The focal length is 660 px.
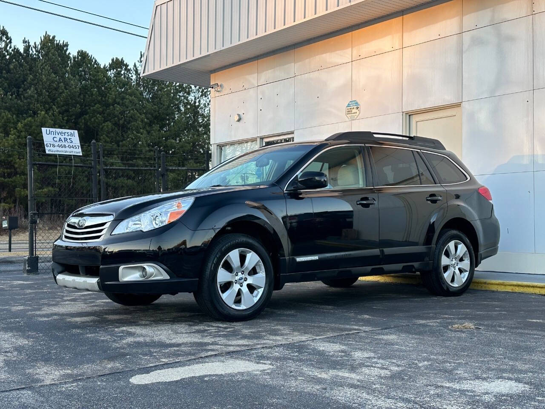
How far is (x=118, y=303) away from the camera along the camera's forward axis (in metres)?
7.49

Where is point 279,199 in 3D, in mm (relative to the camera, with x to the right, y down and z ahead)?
(73, -52, 6508)

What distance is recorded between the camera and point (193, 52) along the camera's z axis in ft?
51.6

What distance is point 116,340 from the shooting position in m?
5.30

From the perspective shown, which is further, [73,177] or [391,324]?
[73,177]

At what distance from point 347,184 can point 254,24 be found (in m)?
7.70

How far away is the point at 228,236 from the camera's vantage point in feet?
20.0

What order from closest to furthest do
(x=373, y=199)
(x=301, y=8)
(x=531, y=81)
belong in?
(x=373, y=199), (x=531, y=81), (x=301, y=8)

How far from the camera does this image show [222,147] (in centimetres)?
1747

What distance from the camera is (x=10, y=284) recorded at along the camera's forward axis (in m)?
10.2

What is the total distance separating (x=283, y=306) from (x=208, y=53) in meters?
9.33

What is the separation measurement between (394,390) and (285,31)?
10684 mm

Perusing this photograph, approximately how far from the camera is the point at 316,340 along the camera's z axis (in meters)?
5.27

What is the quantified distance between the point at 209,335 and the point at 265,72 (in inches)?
427

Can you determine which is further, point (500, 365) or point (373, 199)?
point (373, 199)

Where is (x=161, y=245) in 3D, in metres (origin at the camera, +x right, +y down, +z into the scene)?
(-0.97, 0.36, 5.78)

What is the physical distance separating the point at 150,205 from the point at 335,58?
8550mm

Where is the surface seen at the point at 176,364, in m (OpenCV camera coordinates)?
(-0.64, 1.07, 4.42)

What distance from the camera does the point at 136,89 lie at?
48594mm

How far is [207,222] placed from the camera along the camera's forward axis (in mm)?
5961

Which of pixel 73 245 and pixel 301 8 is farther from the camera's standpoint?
pixel 301 8

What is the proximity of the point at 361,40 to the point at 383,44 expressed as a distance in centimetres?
62

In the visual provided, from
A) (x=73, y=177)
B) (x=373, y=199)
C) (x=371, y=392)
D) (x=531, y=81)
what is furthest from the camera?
(x=73, y=177)
